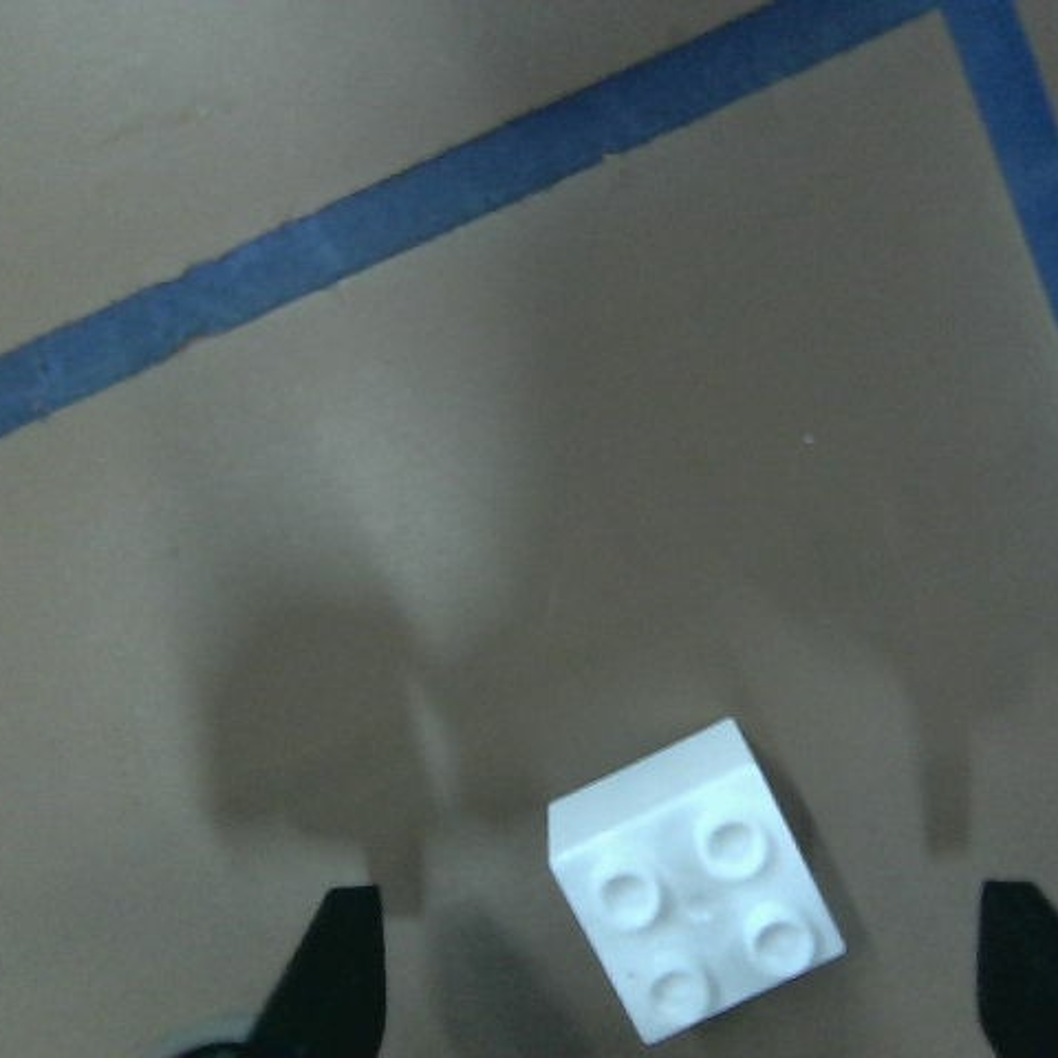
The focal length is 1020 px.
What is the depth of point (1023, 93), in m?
0.150
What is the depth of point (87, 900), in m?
0.161
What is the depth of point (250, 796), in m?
0.160
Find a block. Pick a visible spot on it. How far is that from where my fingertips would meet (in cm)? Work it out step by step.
Where the fingertips would meet: pixel (686, 899), depth ≈ 16.0 cm
Block: pixel (677, 865), depth ≈ 14.6 cm
Forward = object depth - fingertip depth = 14.6 - 16.0 = -1.4 cm
Right of the fingertips ≈ -0.2 cm
Down from the fingertips ≈ -1.0 cm
Straight-line distance = √(forward² + right² + down²) = √((-1.4)² + (-0.2)² + (-1.0)²) = 1.7 cm
